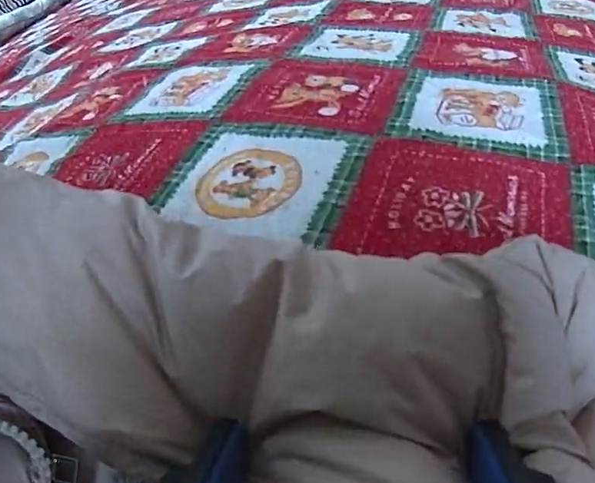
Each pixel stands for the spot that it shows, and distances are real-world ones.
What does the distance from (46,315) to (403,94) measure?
23.2cm

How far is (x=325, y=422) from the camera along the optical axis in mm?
106

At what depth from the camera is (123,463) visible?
107 millimetres

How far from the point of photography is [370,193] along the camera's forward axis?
0.208m

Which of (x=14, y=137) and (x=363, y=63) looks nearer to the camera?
(x=363, y=63)

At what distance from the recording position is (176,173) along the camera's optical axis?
244 millimetres

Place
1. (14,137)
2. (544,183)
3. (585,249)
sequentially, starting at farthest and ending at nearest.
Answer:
(14,137)
(544,183)
(585,249)

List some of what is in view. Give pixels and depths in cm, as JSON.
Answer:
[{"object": "jacket", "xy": [135, 310], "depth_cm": 11.8}]

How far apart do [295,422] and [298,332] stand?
0.072 feet

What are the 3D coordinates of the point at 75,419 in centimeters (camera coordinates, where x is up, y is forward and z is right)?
(-4.3, 10.6, -5.9)

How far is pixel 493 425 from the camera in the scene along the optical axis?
98mm

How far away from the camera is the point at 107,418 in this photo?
0.106 metres

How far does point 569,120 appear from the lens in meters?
0.233

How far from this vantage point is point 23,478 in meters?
0.113

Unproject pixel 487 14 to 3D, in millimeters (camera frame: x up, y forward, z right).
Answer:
(228, 395, 175)

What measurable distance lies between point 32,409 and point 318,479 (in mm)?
83

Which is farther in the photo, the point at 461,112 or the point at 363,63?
the point at 363,63

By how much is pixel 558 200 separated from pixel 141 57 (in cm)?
41.5
